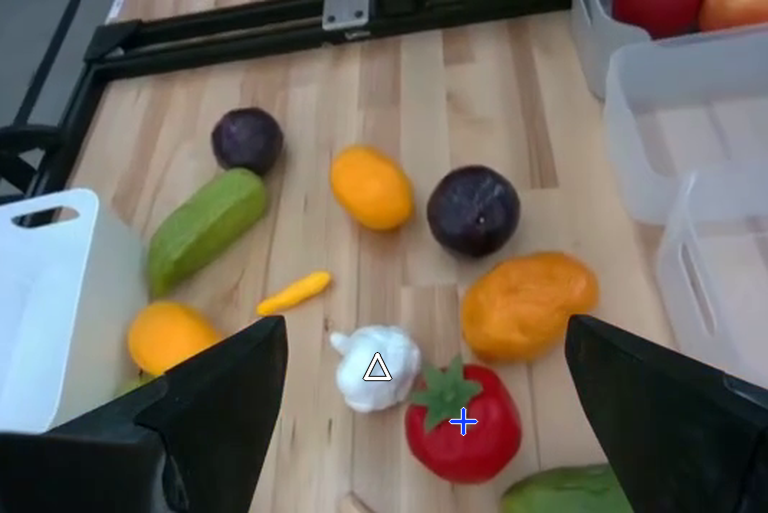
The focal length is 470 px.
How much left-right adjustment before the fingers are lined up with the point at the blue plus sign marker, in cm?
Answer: Right 3.3 cm.
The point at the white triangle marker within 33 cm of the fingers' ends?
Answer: Yes.
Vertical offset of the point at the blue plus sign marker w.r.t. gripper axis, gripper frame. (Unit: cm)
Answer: Down 11.3 cm.
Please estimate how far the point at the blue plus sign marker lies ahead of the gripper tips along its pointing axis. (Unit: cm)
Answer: 11.1 cm.
